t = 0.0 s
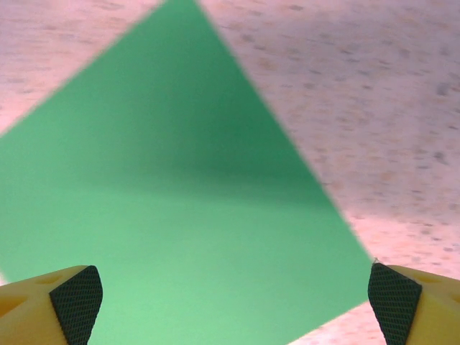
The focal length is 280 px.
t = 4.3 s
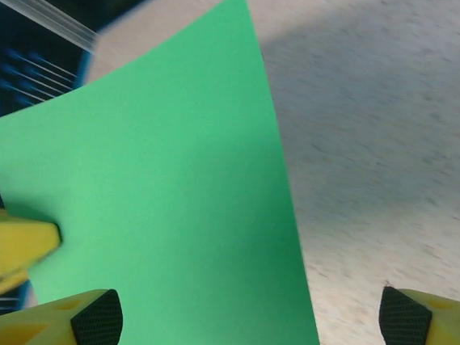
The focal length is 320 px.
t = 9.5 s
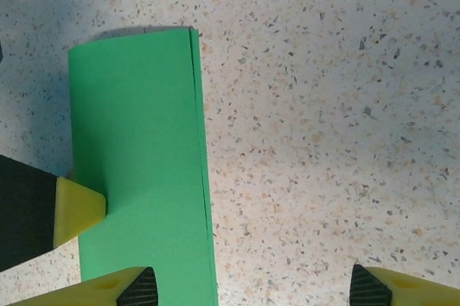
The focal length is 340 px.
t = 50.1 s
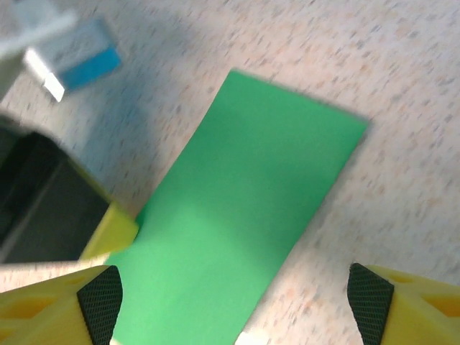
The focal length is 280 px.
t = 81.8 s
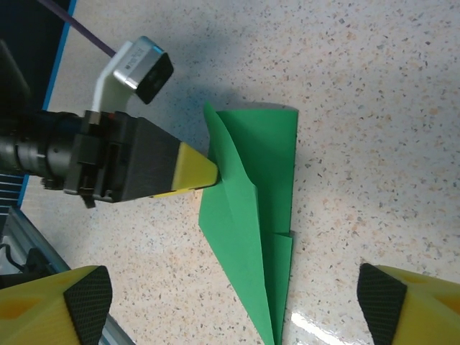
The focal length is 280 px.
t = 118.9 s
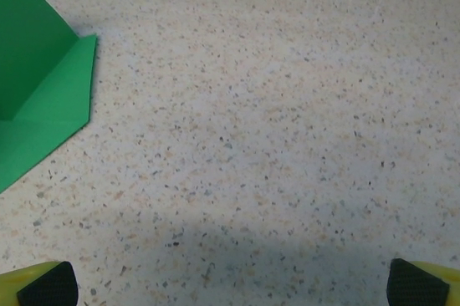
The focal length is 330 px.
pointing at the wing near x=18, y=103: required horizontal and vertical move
14.2 centimeters left, 0.8 centimeters up
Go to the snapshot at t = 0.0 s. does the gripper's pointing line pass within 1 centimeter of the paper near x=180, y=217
no
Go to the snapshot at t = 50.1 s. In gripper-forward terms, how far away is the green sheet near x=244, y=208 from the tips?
7.9 centimeters
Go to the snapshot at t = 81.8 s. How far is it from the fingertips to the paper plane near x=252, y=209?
12.3 centimeters
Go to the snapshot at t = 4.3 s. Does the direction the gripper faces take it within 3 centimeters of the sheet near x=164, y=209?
no
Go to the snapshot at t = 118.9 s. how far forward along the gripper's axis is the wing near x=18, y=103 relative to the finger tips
14.1 centimeters
